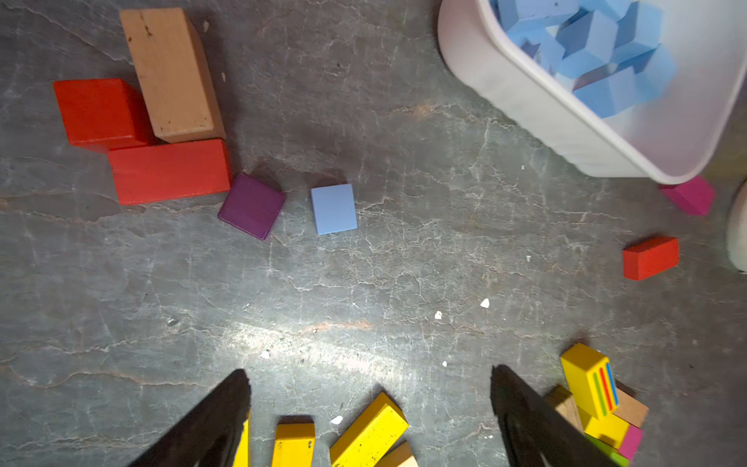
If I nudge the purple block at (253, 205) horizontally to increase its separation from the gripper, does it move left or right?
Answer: left
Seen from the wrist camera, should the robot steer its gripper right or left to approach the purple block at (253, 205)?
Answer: left
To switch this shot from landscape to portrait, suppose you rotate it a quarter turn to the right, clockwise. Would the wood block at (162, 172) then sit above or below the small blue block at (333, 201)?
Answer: above
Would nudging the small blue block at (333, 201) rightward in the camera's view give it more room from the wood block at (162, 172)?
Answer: yes
